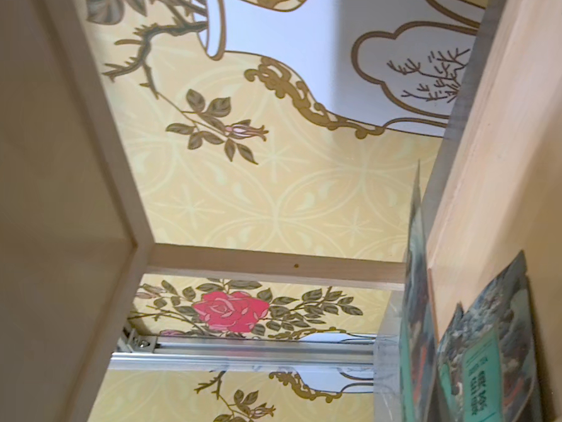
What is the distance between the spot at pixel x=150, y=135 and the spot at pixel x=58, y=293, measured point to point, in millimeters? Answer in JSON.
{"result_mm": 270}

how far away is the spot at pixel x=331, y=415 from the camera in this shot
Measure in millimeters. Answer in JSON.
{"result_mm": 715}

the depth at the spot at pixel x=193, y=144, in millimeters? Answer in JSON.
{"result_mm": 479}

